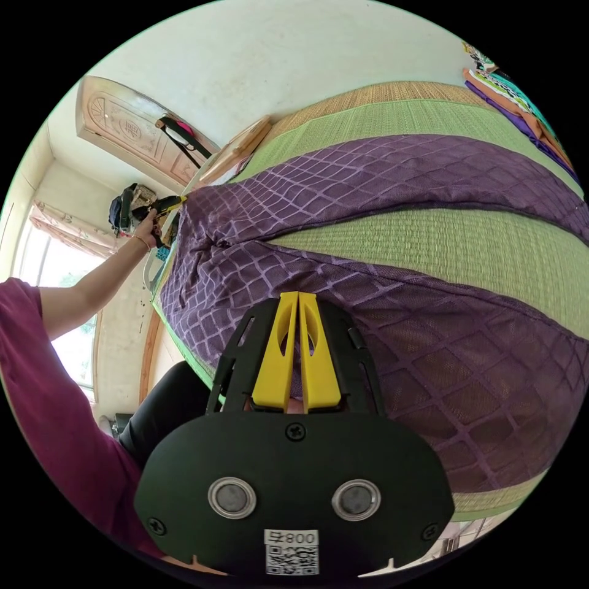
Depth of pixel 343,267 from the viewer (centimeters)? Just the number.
16.7

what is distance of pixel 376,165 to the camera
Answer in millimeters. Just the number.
176

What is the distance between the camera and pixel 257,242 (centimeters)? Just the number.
24.6

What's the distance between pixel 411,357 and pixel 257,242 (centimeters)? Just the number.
23.8

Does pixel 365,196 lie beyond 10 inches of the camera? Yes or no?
no

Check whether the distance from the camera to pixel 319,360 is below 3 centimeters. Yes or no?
no

